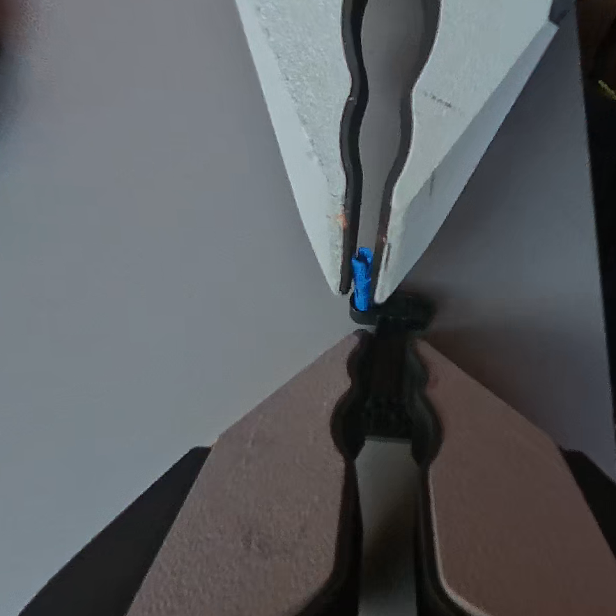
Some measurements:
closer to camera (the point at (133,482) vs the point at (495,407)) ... The point at (495,407).
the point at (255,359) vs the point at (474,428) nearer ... The point at (474,428).
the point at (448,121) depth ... 11.4 cm.
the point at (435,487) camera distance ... 8.3 cm.
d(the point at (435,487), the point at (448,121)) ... 7.1 cm.
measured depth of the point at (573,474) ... 8.2 cm.
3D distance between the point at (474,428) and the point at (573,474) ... 1.9 cm.
